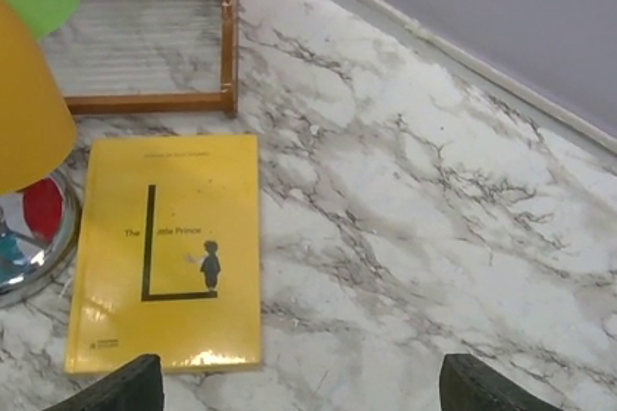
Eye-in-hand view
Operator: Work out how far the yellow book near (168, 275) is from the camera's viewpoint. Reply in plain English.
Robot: From the viewpoint of this photo, the yellow book near (168, 275) is 46.5 cm away.
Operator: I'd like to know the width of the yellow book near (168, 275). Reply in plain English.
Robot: For the yellow book near (168, 275), the width is 14.7 cm.
